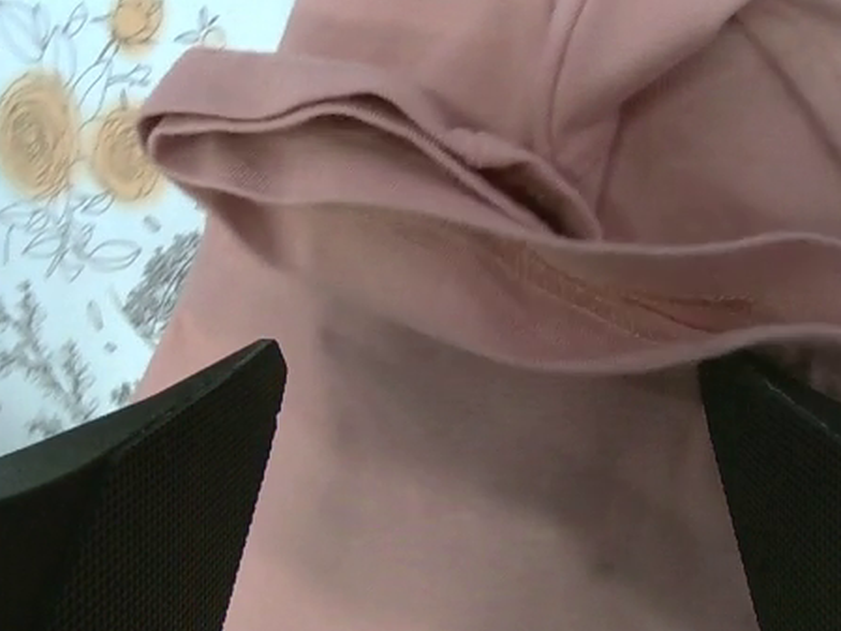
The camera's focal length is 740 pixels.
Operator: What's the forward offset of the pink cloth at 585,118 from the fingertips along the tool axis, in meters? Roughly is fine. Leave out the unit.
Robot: 0.03
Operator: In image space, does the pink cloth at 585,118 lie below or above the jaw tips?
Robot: above
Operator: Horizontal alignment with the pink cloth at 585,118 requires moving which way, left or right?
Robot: right
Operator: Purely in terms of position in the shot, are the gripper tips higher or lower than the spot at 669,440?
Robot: higher
